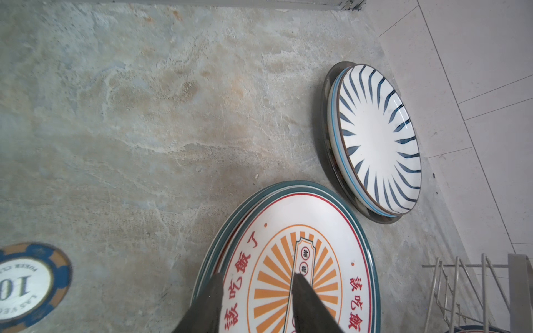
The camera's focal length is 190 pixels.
the plate seen at [372, 138] relative to gripper - right: 16.0 cm, up: 1.4 cm and forward: 19.1 cm
the blue poker chip seen at [41, 278] left/right from fingers - left: 11.5 cm
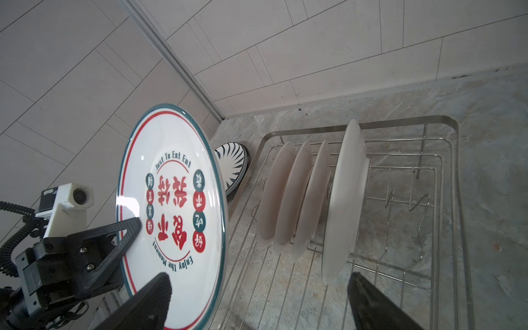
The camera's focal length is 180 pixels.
the dish rack seen at [409, 255] left/right from fingers - right: 22.7 cm
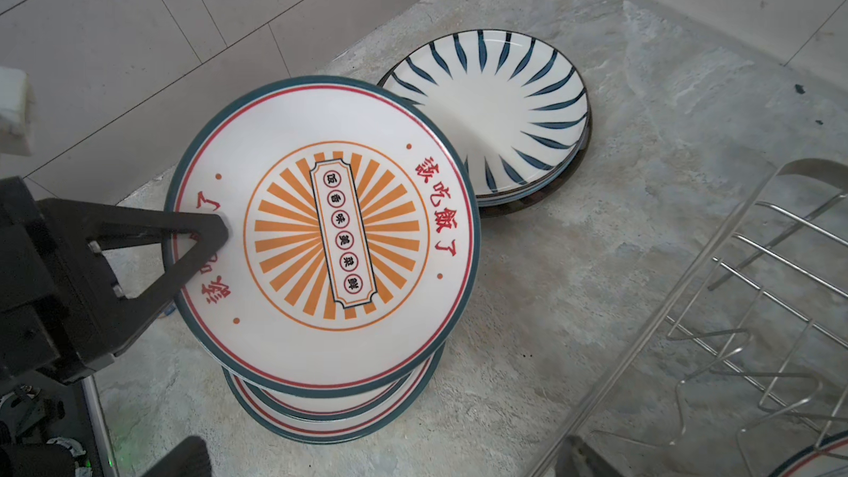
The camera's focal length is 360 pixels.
the dish rack seen at [762, 362] left/right from fingers - right: 28.2 cm
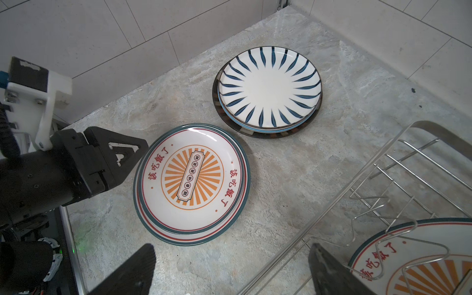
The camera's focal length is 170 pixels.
the dish rack seen at [412, 199] left/right from fingers - right: 30.1 cm
